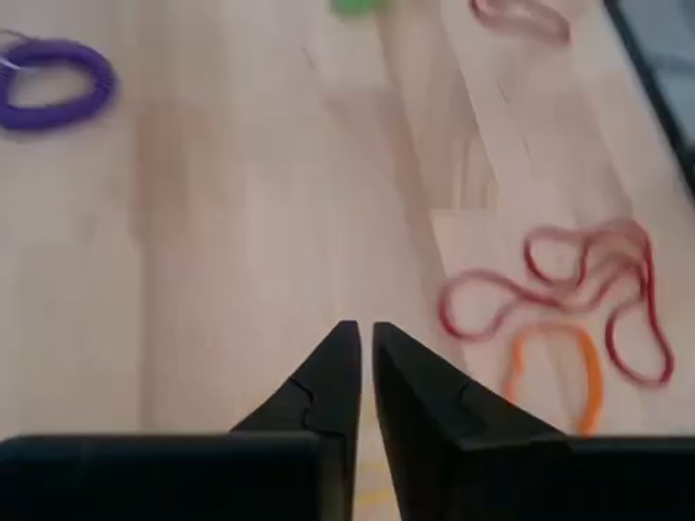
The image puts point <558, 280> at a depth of 0.251 metres.
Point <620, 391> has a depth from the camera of 0.236 metres.
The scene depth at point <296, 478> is 0.035 metres.
